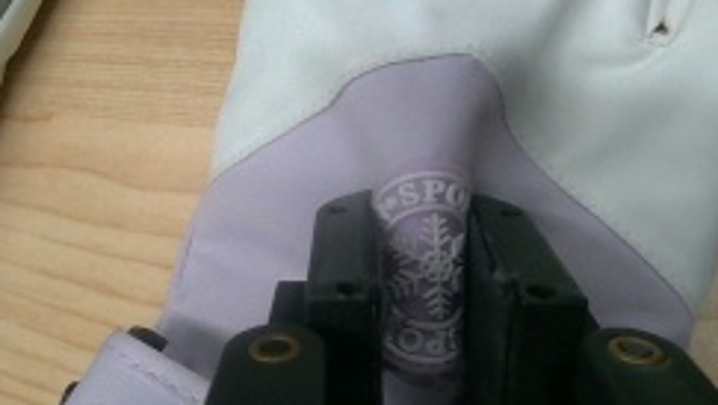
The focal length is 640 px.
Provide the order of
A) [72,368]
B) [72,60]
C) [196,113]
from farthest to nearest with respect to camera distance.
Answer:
[72,60], [196,113], [72,368]

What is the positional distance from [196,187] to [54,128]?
5.4 cm

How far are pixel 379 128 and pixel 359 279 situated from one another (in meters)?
0.035

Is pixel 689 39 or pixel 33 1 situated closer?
pixel 689 39

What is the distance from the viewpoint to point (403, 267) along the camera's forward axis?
93mm

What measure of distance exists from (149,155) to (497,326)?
0.404 feet

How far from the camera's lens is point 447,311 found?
9.1 centimetres

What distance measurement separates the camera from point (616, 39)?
115 millimetres

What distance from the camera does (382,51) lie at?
10.9 cm

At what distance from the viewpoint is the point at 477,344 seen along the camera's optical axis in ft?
0.280

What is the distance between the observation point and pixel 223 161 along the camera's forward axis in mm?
126

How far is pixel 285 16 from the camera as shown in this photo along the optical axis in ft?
0.405

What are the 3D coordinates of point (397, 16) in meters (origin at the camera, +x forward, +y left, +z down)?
(0.110, -0.007, -0.032)

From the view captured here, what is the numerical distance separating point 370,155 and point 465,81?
19 millimetres

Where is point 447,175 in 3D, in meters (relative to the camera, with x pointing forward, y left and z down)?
(0.098, -0.013, -0.004)

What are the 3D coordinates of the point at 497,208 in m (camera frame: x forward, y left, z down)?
(0.097, -0.021, 0.001)

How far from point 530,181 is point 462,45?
0.025 m

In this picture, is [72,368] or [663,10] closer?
[663,10]

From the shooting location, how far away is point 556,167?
10.9 centimetres

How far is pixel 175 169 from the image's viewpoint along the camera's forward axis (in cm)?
16.7

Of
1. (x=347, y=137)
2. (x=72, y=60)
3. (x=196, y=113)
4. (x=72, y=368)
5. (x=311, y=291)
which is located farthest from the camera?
(x=72, y=60)

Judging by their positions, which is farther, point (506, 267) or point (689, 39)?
point (689, 39)
